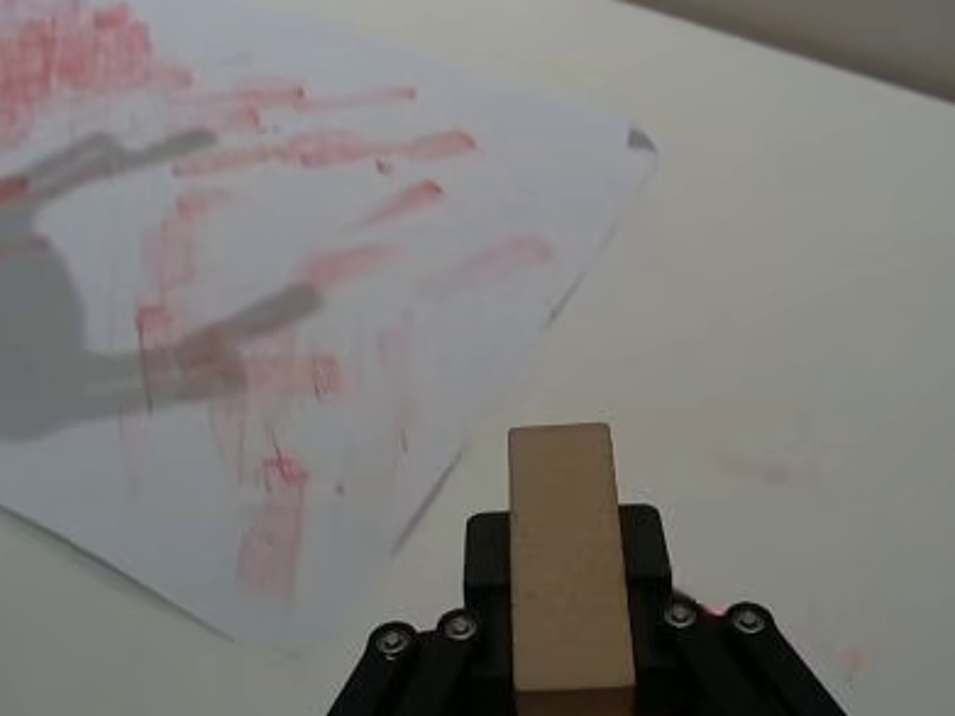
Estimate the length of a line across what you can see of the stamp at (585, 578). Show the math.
Actual size ≈ 1.8 cm
Edge pixels: (512, 583), (626, 576)
Apparent size = √((626 - 512)² + (583 - 576)²) = 114 px
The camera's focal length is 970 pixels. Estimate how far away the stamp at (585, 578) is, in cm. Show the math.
Distance = focal length × actual size / apparent size = 970 × 1.8 / 114 = 15.3 cm
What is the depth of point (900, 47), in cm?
36.0
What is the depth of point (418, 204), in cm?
30.5
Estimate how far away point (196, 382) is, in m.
0.254
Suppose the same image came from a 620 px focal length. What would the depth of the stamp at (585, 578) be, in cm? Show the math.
Distance = focal length × actual size / apparent size = 620 × 1.8 / 114 = 9.8 cm
